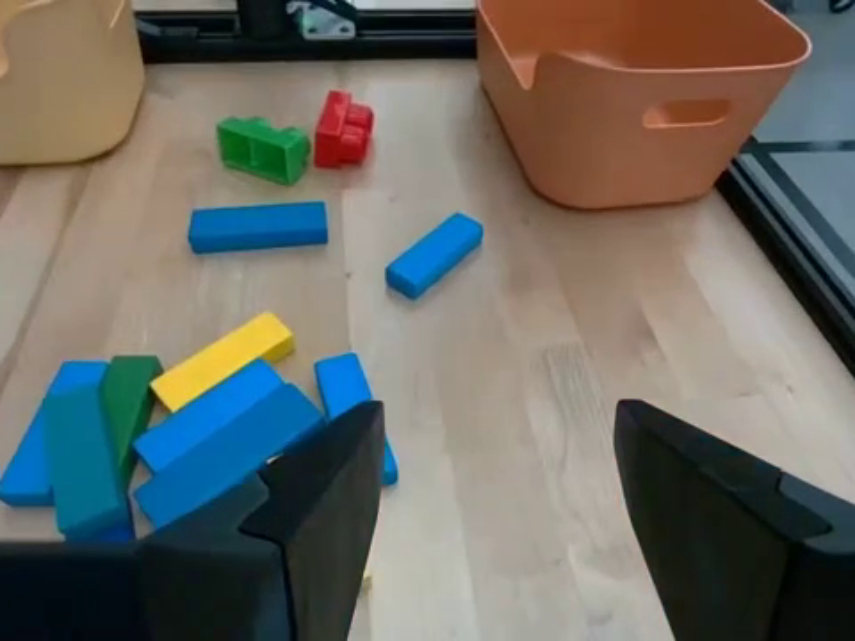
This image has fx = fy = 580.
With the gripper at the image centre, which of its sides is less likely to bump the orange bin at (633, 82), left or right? left
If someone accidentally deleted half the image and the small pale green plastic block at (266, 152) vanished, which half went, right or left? left
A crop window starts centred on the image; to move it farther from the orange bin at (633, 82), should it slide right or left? left
